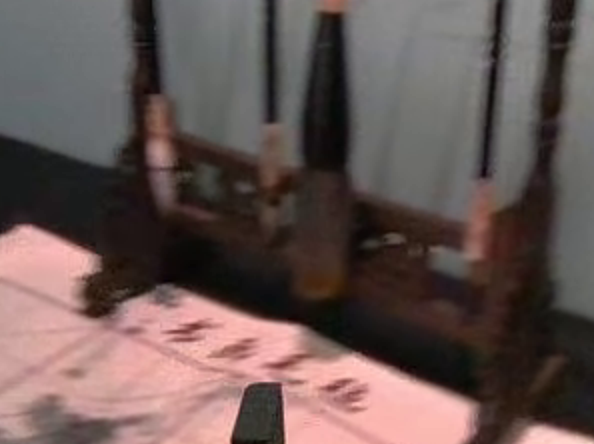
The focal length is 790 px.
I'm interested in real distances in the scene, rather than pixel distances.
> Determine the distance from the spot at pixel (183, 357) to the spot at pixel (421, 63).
Around 22.2 cm
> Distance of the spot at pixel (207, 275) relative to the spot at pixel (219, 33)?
Around 17.6 cm
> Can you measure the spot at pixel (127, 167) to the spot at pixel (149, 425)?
Around 15.1 cm
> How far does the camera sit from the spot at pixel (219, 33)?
Around 57.1 cm
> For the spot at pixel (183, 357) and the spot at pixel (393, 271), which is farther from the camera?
The spot at pixel (183, 357)
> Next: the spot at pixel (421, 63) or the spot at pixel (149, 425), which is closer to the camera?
The spot at pixel (149, 425)
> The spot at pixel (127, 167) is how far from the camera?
Around 47.4 cm
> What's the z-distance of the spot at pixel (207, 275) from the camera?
Around 52.6 cm
